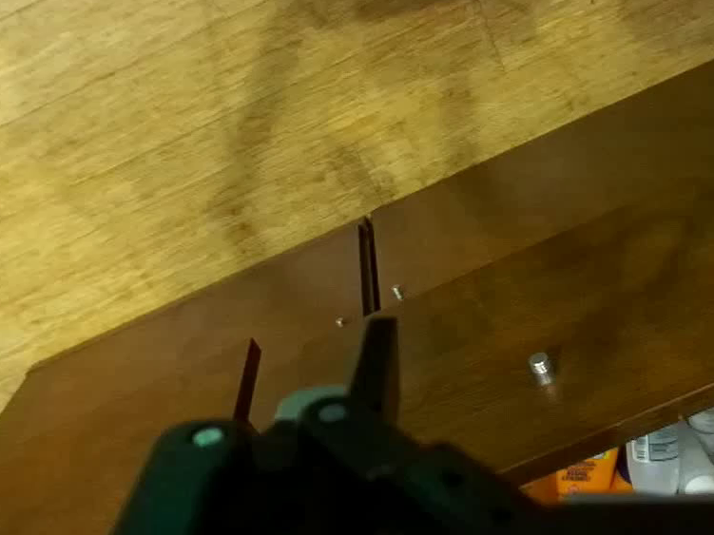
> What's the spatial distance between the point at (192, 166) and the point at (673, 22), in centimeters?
Around 87.8cm.
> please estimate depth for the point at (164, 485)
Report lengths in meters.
Around 0.103m.
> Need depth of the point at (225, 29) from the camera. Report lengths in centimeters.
Around 116.2cm.
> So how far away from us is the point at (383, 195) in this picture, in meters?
Around 1.297m.
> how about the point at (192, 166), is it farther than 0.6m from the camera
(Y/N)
Y.
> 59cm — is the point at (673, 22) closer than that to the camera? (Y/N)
N.
